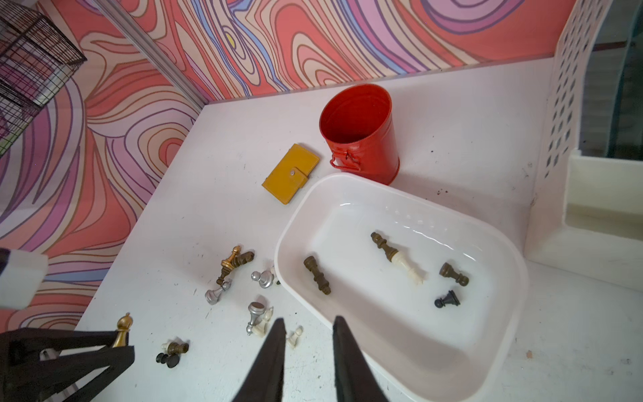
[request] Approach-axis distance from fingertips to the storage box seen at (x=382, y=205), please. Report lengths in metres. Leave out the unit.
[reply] 0.218
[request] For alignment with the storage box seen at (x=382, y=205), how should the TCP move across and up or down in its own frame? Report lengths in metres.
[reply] right: 0.099, down: 0.059
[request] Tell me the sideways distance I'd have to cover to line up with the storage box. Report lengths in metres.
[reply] right: 0.099
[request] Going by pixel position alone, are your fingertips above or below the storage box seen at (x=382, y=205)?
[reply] below
